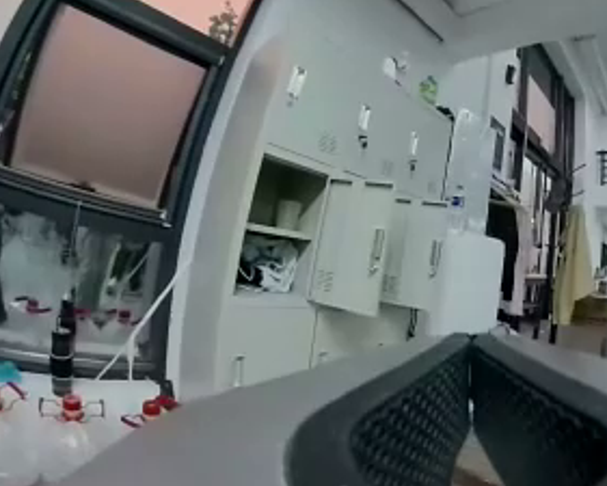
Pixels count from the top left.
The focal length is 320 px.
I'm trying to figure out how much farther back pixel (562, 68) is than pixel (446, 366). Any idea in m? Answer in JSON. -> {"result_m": 3.70}
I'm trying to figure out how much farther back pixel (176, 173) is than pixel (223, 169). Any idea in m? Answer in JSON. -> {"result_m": 0.36}
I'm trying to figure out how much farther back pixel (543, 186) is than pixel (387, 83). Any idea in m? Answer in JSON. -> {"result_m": 2.61}
